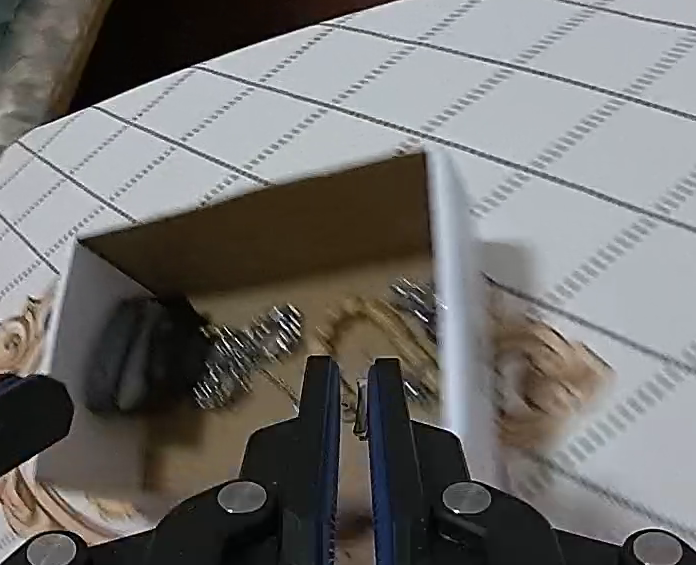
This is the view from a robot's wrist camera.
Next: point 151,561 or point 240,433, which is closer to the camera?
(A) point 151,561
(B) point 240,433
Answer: (A) point 151,561
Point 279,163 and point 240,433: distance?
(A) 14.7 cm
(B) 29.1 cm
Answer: (A) 14.7 cm
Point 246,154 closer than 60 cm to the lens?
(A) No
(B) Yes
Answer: (B) Yes
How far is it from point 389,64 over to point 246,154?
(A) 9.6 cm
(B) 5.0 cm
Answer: (A) 9.6 cm
